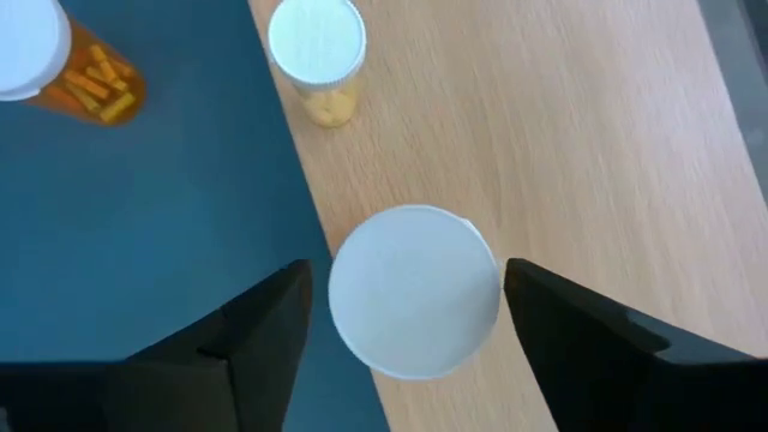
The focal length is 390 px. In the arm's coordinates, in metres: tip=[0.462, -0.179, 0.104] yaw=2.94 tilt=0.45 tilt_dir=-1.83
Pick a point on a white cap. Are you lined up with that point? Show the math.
White cap: at (413, 292)
Spot straight below the gripper: (420, 279)
Gap right in the image: about -0.002 m
Gap up in the image: about -0.004 m
Image right, in the arm's axes = (cos(yaw), sin(yaw)) = (cos(2.94), sin(2.94)) = (-0.980, 0.200)
Image up, in the arm's axes = (-sin(yaw), cos(yaw)) = (-0.200, -0.980)
Move = gap right * image right + gap up * image up = -0.002 * (-0.980, 0.200) + (-0.004) * (-0.200, -0.980) = (0.003, 0.004) m
Target = tip + move = (0.462, -0.179) + (0.003, 0.004) = (0.465, -0.175) m
Length of the move = sqrt(0.003^2 + 0.004^2) = 0.005 m
Lined up (within 0.02 m)? 0.005 < 0.02, so yes
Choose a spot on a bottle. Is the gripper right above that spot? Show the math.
Bottle: at (319, 54)
Spot straight below the gripper: (420, 279)
Gap right in the image: about -0.028 m
Gap up in the image: about 0.062 m
Image right, in the arm's axes = (cos(yaw), sin(yaw)) = (cos(2.94), sin(2.94)) = (-0.980, 0.200)
Image up, in the arm's axes = (-sin(yaw), cos(yaw)) = (-0.200, -0.980)
Move = gap right * image right + gap up * image up = -0.028 * (-0.980, 0.200) + 0.062 * (-0.200, -0.980) = (0.015, -0.066) m
Target = tip + move = (0.462, -0.179) + (0.015, -0.066) = (0.477, -0.245) m
Length of the move = sqrt(0.015^2 + (-0.066)^2) = 0.068 m
Lined up (within 0.02 m)? 0.068 >= 0.02, so no
